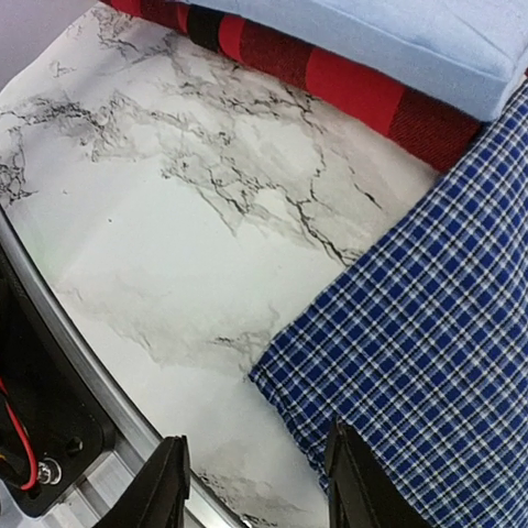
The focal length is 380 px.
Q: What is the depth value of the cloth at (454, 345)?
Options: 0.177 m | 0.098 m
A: 0.098 m
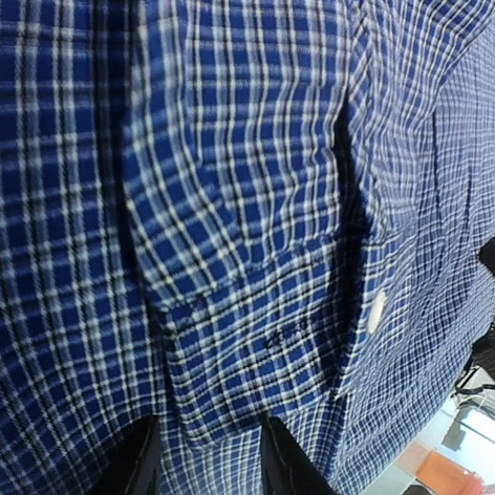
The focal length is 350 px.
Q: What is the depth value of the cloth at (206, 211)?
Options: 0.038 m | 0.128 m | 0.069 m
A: 0.069 m
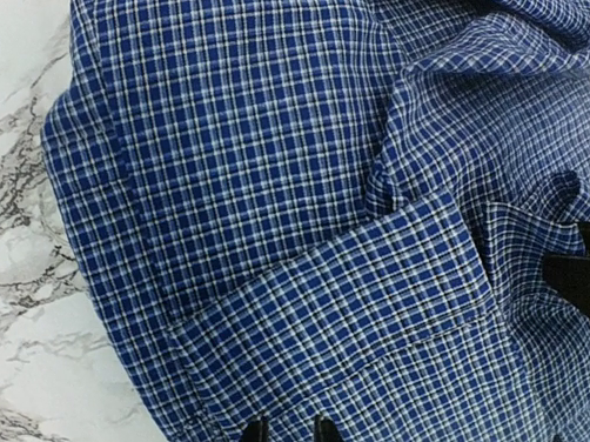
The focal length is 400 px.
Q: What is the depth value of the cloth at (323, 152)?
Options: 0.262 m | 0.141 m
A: 0.141 m
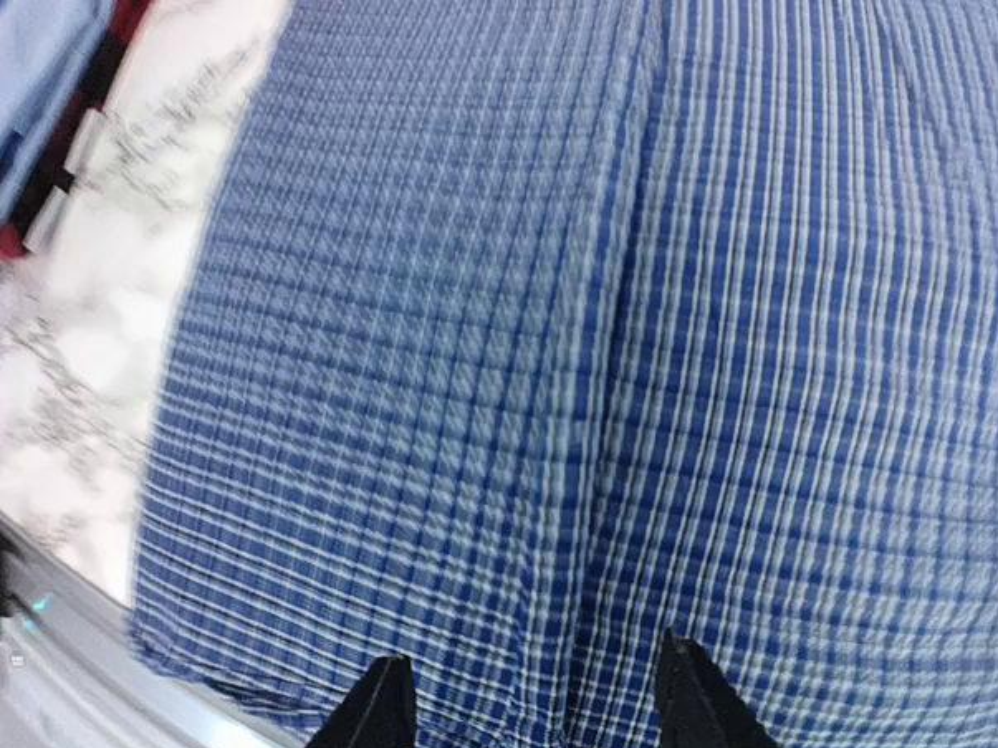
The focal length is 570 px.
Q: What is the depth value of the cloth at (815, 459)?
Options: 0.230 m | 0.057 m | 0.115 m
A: 0.115 m
